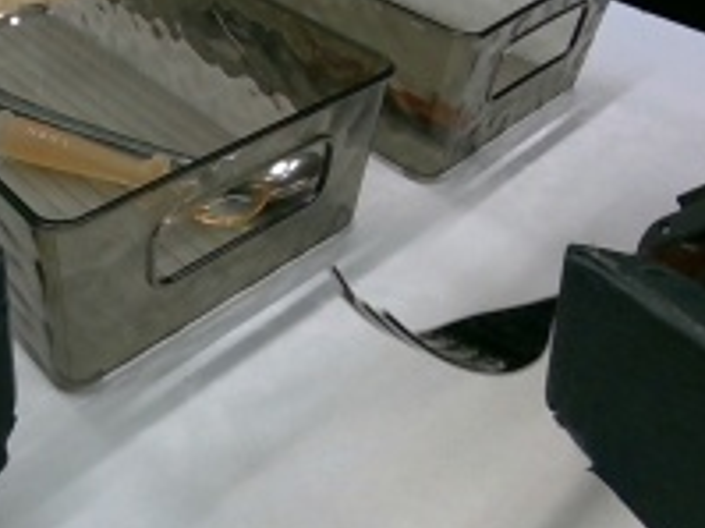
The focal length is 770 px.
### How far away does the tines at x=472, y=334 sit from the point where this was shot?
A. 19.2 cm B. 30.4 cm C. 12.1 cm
B. 30.4 cm

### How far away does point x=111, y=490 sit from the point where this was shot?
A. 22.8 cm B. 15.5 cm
A. 22.8 cm

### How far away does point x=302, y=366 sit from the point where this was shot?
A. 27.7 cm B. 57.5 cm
A. 27.7 cm

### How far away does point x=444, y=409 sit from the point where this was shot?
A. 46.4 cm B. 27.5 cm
B. 27.5 cm

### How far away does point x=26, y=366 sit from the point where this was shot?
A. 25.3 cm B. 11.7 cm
A. 25.3 cm

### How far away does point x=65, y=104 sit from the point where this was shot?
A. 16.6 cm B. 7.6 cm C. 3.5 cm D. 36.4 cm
D. 36.4 cm

